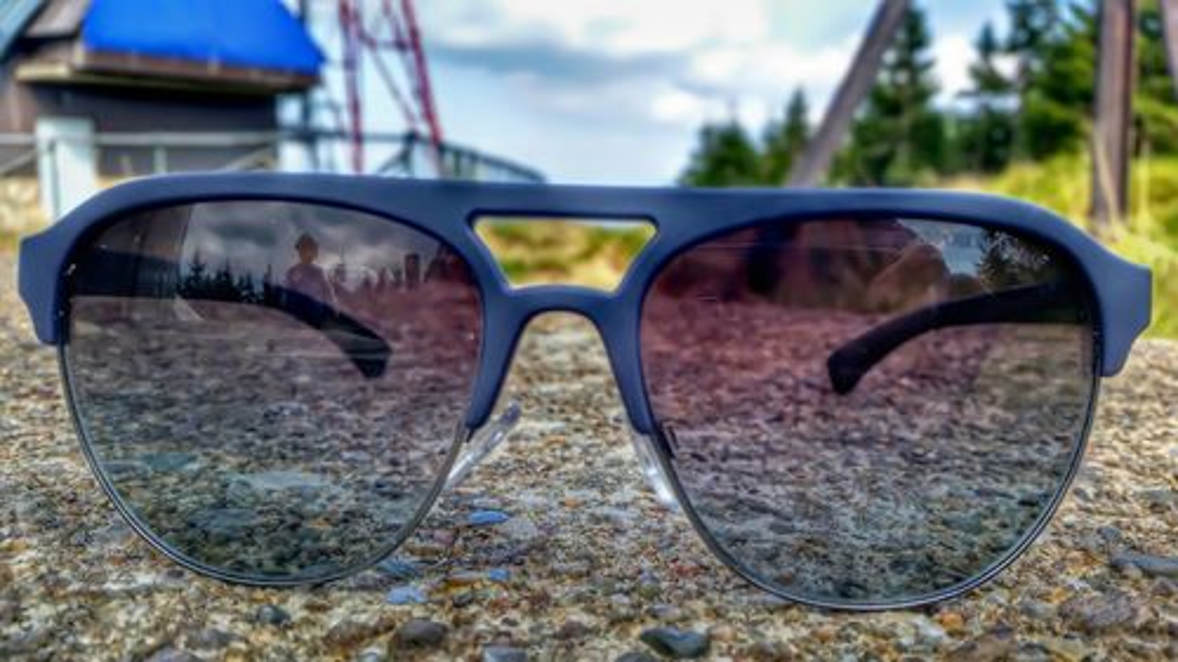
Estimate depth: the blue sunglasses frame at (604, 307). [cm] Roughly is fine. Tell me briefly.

It's about 18 cm away.

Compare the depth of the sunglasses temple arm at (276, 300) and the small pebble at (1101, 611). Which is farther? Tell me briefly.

I think the sunglasses temple arm.

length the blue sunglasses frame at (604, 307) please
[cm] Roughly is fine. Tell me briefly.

I'd say 14 cm.

